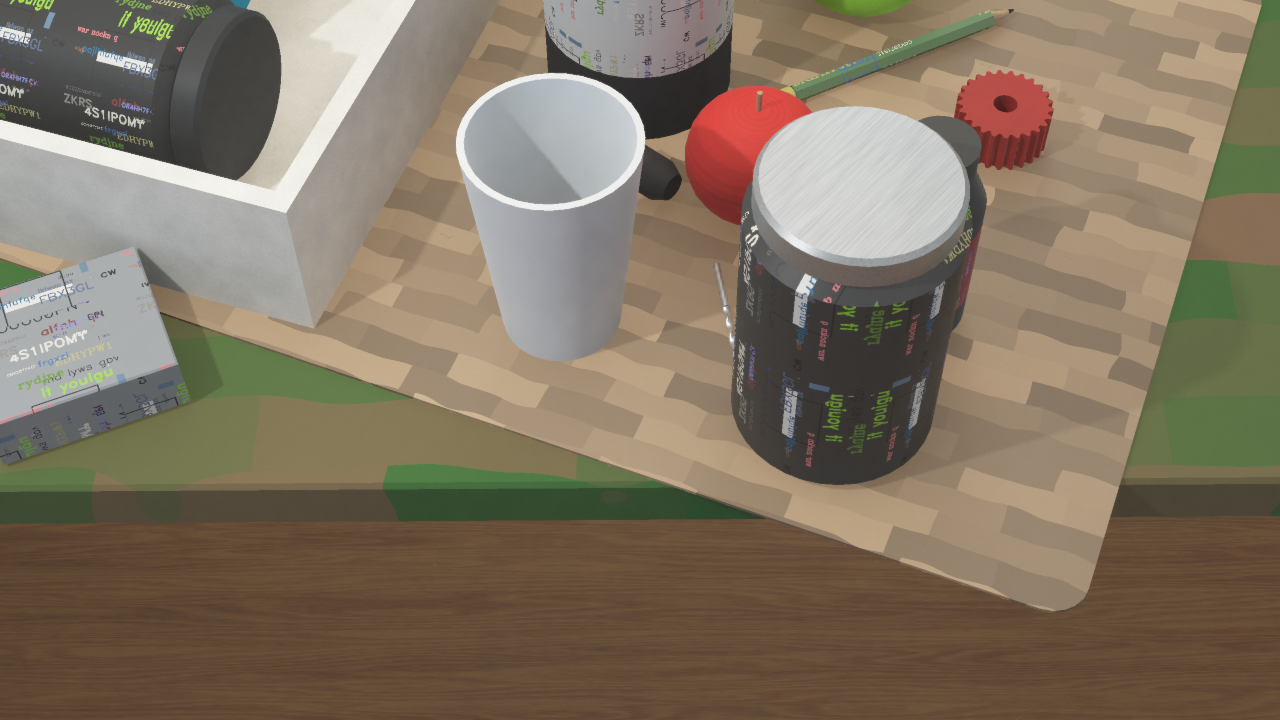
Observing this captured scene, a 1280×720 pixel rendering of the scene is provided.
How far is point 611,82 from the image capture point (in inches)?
32.39

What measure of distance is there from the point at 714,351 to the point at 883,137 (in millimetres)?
152

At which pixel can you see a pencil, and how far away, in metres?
(896, 54), 0.872 metres

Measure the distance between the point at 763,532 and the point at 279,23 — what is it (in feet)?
2.484

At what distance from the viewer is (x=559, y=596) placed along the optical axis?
58.63 inches

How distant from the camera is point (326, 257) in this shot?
2.546 ft

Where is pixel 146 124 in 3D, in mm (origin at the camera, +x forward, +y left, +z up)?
(771, 210, 100)

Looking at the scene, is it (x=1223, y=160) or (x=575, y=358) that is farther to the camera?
(x=1223, y=160)

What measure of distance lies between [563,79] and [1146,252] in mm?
277

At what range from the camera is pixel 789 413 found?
697 millimetres

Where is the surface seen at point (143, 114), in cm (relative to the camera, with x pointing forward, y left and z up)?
(77.0, 21.1, 10.4)

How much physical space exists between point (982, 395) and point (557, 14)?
25.4 centimetres

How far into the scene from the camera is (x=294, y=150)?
33.19 inches

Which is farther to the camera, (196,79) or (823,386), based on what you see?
(196,79)

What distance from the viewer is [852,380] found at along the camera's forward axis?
669mm

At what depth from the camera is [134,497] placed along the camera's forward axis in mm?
742

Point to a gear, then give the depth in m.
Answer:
(1006, 117), 0.828 m

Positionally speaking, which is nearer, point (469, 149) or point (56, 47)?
point (469, 149)

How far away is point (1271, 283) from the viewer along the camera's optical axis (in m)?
0.797
